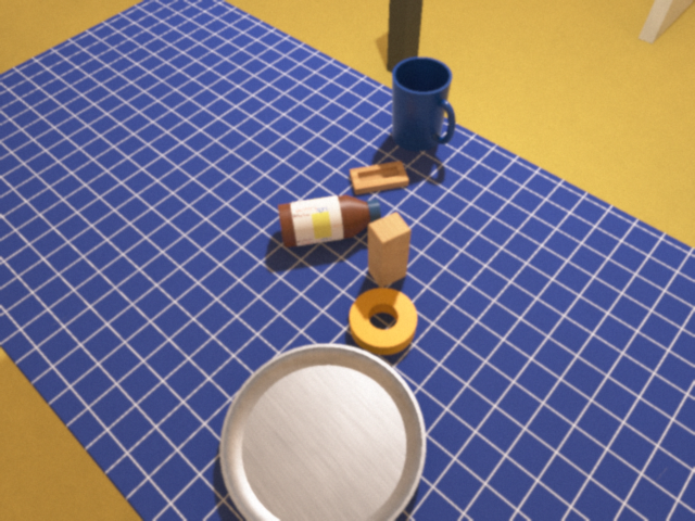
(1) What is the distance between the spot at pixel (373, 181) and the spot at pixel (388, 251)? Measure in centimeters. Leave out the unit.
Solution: 16.2
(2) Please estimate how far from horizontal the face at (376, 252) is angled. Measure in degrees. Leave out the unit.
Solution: 90
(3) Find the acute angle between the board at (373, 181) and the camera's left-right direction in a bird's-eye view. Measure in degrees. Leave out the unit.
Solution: 12
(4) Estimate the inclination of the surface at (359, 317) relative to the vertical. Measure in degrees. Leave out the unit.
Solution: 90
